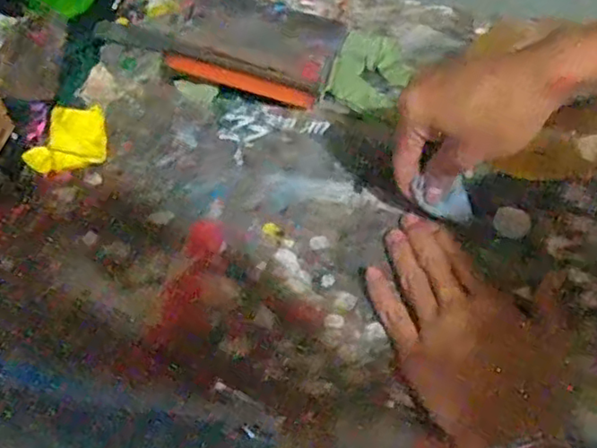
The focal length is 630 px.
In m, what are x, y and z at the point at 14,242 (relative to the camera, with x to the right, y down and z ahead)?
(-0.210, 0.014, 0.463)

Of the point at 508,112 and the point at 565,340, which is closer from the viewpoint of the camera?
the point at 508,112

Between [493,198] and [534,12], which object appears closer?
[493,198]

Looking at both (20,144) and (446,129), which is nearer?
(446,129)

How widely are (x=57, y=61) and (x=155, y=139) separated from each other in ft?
0.400

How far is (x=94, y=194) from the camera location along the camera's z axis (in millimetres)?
487

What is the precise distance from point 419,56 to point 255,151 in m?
0.183

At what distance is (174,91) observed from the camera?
0.539 metres

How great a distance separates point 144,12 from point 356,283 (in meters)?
0.358

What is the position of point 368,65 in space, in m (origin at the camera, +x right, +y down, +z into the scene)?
(0.062, -0.140, 0.554)

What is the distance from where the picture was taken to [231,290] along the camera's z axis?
43.9 cm

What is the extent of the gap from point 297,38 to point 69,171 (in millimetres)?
222

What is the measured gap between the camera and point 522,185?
1.562ft

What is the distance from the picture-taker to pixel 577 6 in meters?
0.910

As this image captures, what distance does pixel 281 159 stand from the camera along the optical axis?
1.645ft

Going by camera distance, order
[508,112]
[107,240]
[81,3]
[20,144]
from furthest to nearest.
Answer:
[81,3] → [20,144] → [107,240] → [508,112]

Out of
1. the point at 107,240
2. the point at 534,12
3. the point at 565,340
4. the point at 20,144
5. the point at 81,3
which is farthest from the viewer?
the point at 534,12

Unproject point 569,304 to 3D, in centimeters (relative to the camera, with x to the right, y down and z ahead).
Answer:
(18.2, 5.4, 41.9)

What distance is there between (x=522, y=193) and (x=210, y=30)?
29.3 centimetres

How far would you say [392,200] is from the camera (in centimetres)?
47.8

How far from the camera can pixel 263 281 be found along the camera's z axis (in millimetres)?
443

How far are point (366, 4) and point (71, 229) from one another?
34.8 centimetres

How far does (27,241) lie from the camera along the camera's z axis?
0.462 m
